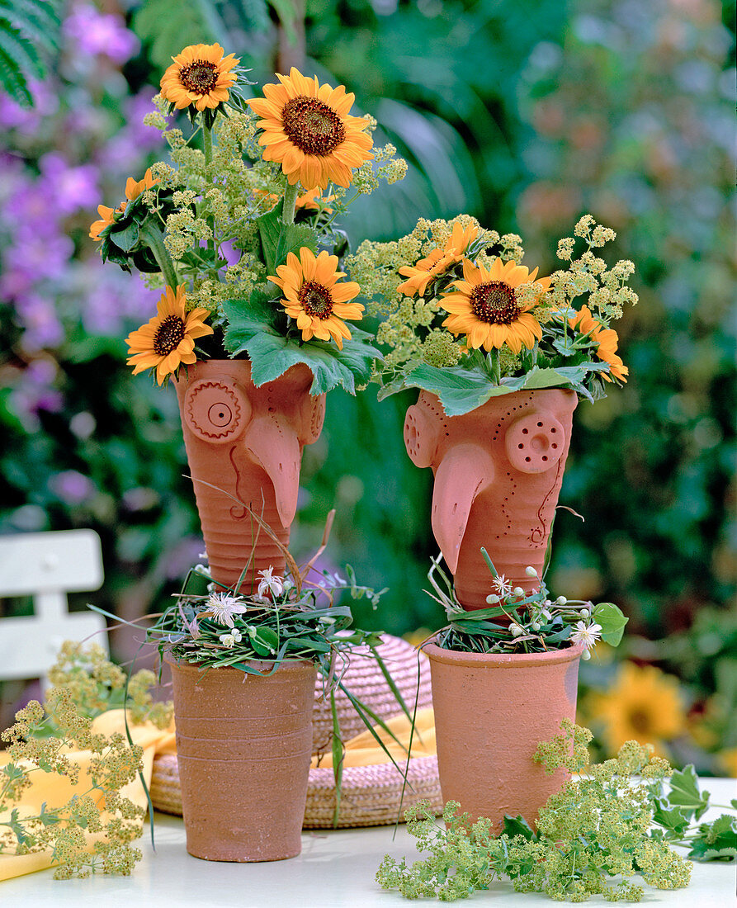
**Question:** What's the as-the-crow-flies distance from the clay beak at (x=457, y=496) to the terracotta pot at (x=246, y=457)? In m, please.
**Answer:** 0.18

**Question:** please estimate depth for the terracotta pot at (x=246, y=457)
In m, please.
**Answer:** 1.25

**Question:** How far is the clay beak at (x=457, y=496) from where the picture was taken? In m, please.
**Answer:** 1.21

